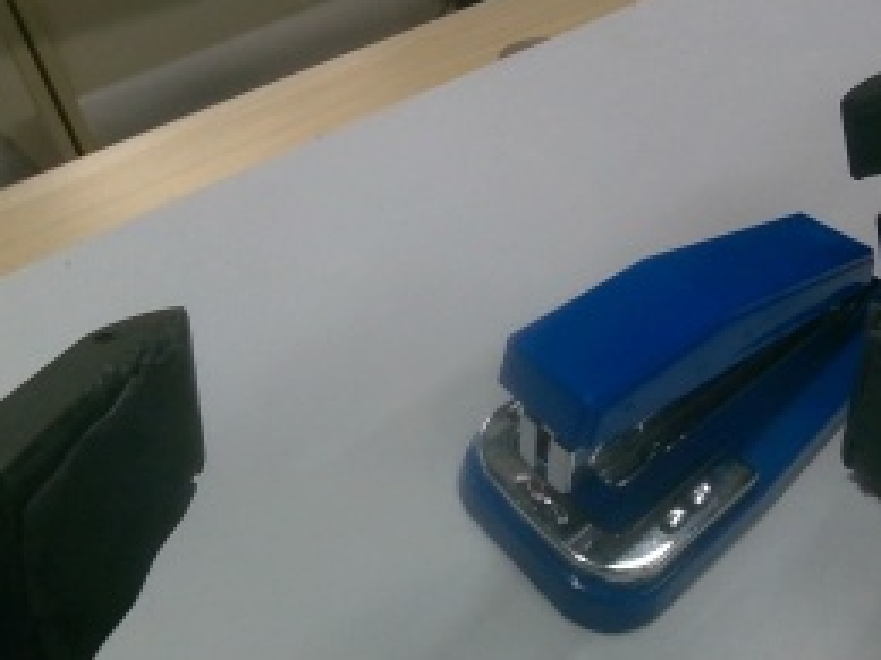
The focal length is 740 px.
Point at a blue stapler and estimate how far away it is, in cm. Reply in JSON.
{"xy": [675, 379], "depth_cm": 14.4}
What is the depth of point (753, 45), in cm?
35.3
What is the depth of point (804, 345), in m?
0.187
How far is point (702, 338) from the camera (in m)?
0.144
